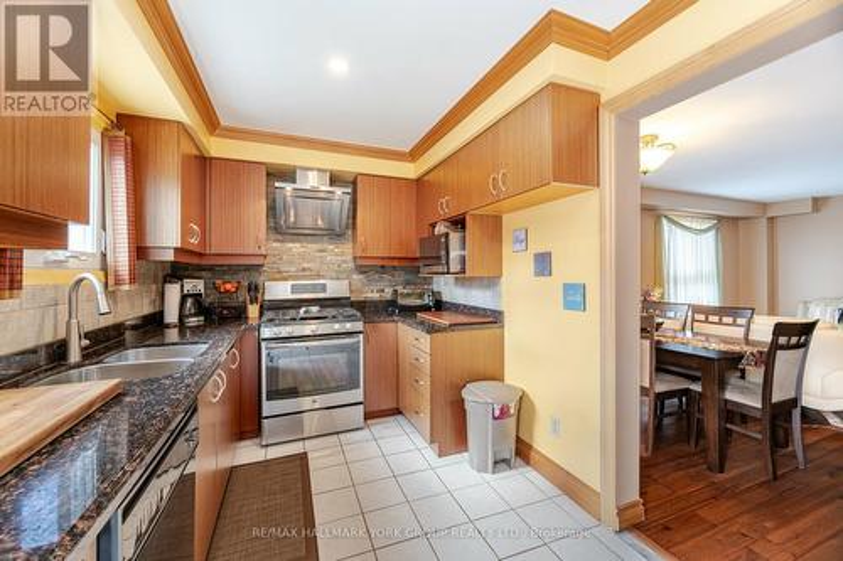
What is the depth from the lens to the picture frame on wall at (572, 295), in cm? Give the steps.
Opposite edges: (574, 282), (574, 311)
Physical span across the view ≈ 16.8 cm
Span in the image = 311 − 282 = 29 px
Focal length ≈ 340 px
Depth = focal length × physical span ÷ span in the image = 340 × 16.8 ÷ 29 = 197.0 cm
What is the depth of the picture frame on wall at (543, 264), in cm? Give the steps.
Opposite edges: (542, 251), (542, 277)
Physical span across the view ≈ 16.8 cm
Span in the image = 277 − 251 = 26 px
Depth = focal length × physical span ÷ span in the image = 340 × 16.8 ÷ 26 = 219.7 cm
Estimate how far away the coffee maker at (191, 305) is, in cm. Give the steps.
Opposite edges: (193, 278), (193, 326)
Physical span across the view ≈ 38.8 cm
Span in the image = 326 − 278 = 48 px
Depth = focal length × physical span ÷ span in the image = 340 × 38.8 ÷ 48 = 274.8 cm
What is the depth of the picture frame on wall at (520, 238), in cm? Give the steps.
Opposite edges: (519, 228), (519, 252)
Physical span across the view ≈ 17.2 cm
Span in the image = 252 − 228 = 24 px
Depth = focal length × physical span ÷ span in the image = 340 × 17.2 ÷ 24 = 243.7 cm
